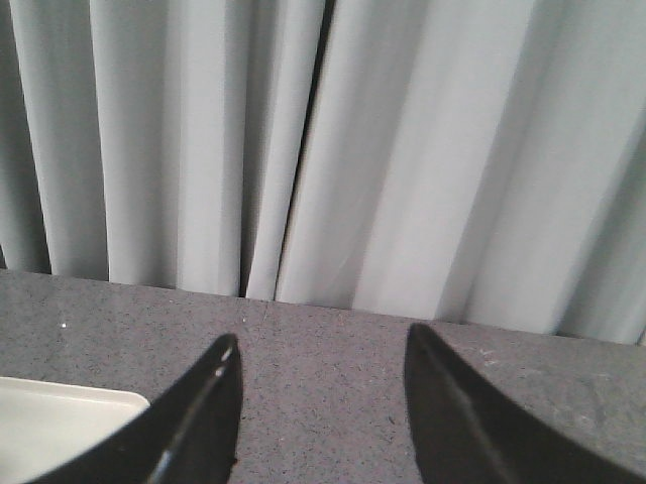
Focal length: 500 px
Estimate the distance between the camera and the spot at pixel 358,45.
Options: 27.0 centimetres | 55.0 centimetres
55.0 centimetres
Let me know the depth of the spot at pixel 569,119.
Options: 280.7 centimetres | 60.7 centimetres | 603.3 centimetres | 130.6 centimetres
60.7 centimetres
Is the separation between the spot at pixel 160,201 and the camera under 30 centimetres?
Options: No | Yes
No
How long would a straight line from the spot at pixel 160,201 to the spot at pixel 86,185 be?
Options: 10.3 centimetres | 5.4 centimetres | 19.6 centimetres
10.3 centimetres
Please report the distance between the lens and the spot at pixel 566,456.
Options: 11.8 centimetres | 6.4 centimetres
6.4 centimetres
Depth reading at the spot at pixel 32,276?
Options: 70.6 centimetres | 37.6 centimetres | 10.7 centimetres | 20.0 centimetres
70.6 centimetres
